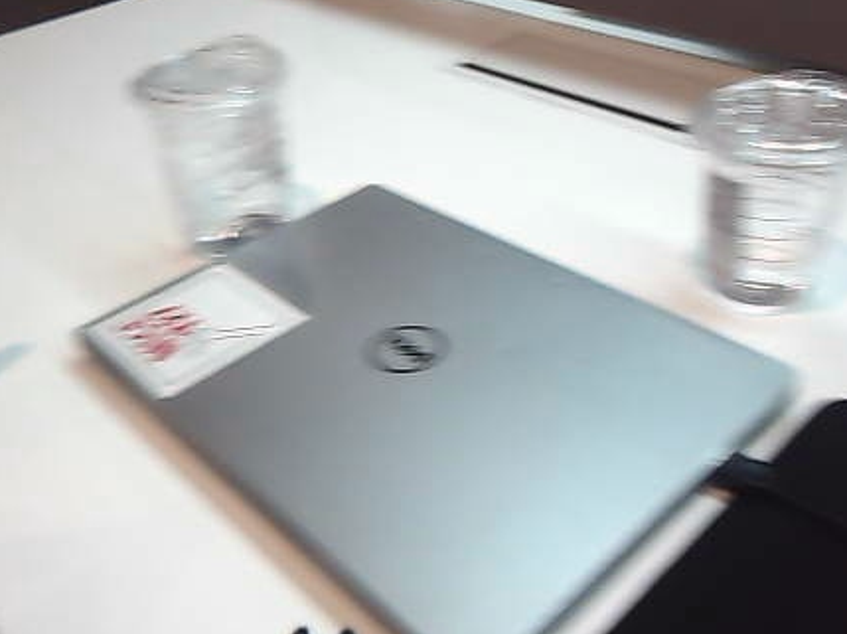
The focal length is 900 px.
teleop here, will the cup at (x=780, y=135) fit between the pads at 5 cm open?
No
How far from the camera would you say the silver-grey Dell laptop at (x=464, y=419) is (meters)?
I'd estimate 0.427 m.
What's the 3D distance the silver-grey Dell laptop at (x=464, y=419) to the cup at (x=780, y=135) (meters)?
Roughly 0.214 m.
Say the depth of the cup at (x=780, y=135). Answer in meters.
Maybe 0.452 m.
